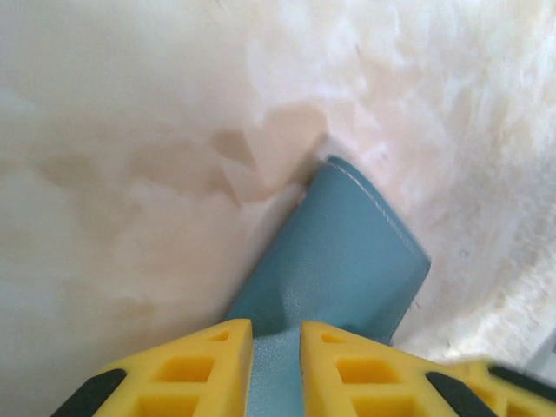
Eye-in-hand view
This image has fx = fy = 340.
In order to align with the card holder at pixel (347, 261), should the arm translate left or right? right
Forward distance along the tool axis, fingertips to the card holder at pixel (347, 261)? Give it in centimeters. Digits only. 3.3
